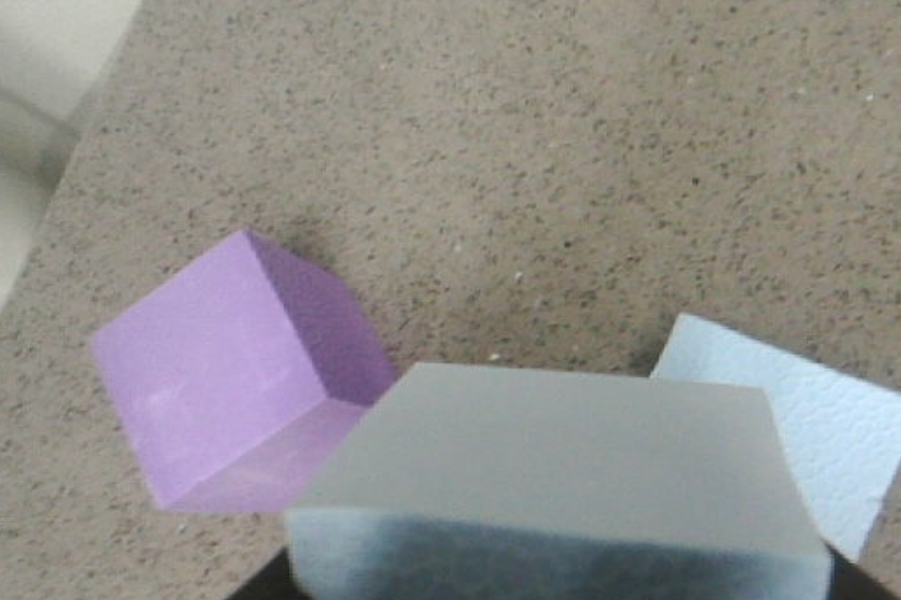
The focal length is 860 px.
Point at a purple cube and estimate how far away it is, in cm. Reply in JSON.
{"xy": [244, 369], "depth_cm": 24.2}
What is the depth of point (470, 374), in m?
0.13
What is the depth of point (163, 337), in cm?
25.1
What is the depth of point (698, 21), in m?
0.29
